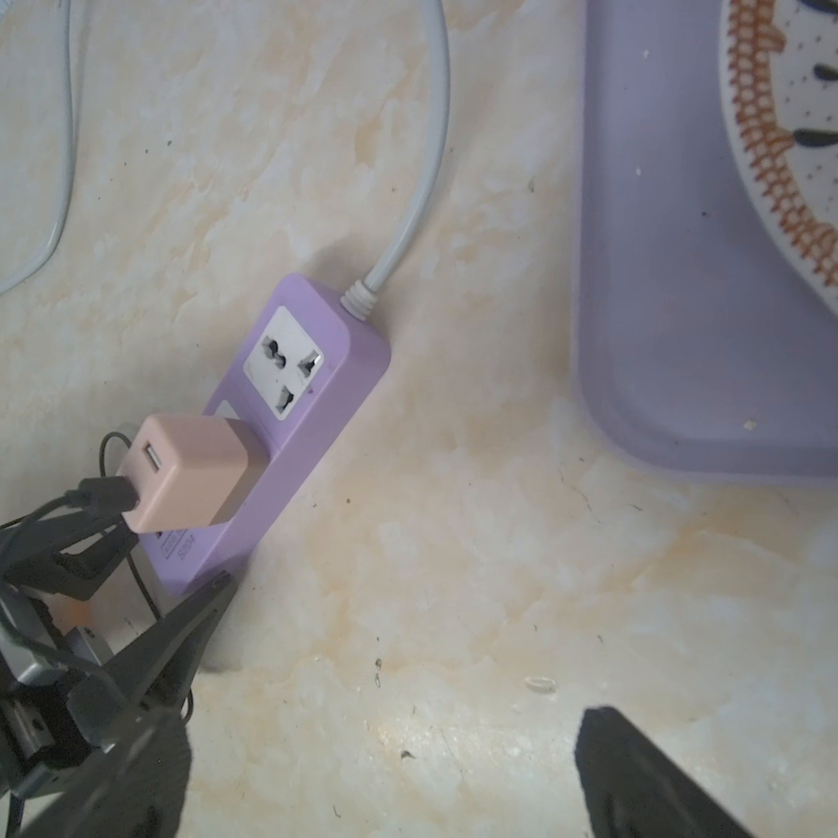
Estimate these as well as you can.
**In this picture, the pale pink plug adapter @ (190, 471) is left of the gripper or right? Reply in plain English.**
Horizontally, the pale pink plug adapter @ (190, 471) is offset from the gripper to the left.

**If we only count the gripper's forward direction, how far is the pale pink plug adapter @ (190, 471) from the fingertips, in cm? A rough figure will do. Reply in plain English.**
Along the tool axis, the pale pink plug adapter @ (190, 471) sits beyond the tool tip by 8 centimetres.

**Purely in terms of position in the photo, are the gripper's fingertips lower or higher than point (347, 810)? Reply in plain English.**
The gripper's fingertips are higher in the photo.

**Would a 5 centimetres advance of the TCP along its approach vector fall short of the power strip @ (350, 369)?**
yes

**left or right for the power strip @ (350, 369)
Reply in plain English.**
For alignment with the power strip @ (350, 369), the direction of travel is left.

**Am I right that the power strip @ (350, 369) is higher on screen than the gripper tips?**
Yes.

